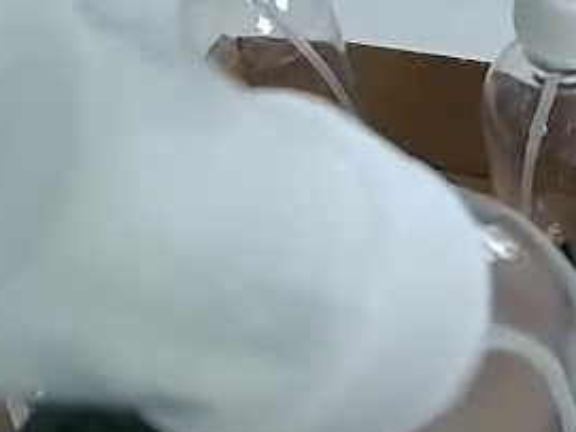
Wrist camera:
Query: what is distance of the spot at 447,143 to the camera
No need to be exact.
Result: The camera is 28 centimeters from the spot at 447,143.
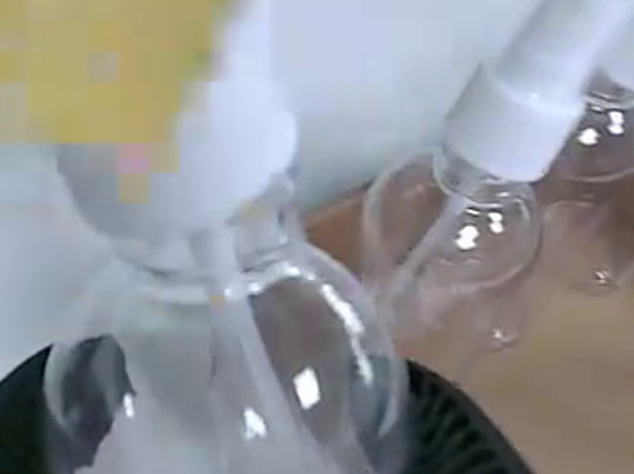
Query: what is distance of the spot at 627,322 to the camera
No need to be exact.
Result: The camera is 30 centimeters from the spot at 627,322.
